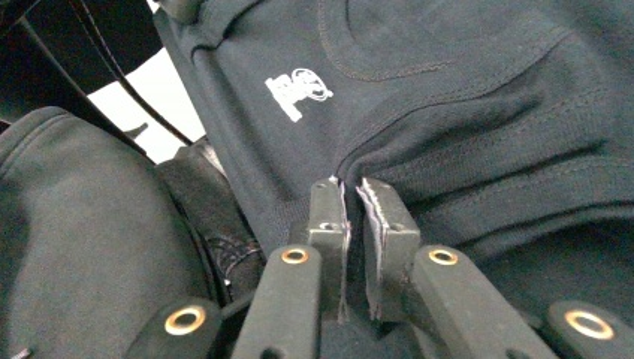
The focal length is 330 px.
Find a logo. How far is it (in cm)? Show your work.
Location: (299, 86)
Edges: (278, 103), (316, 75)
Apparent size = √((316 - 278)² + (103 - 75)²) = 47 px
Physical size ≈ 2.3 cm
Depth = focal length · physical size / apparent size = 330 · 2.3 / 47 = 16.1 cm
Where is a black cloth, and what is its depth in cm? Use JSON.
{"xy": [99, 261], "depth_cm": 17.9}
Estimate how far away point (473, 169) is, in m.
0.107
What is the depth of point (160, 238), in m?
0.192
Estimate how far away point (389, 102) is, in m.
0.120
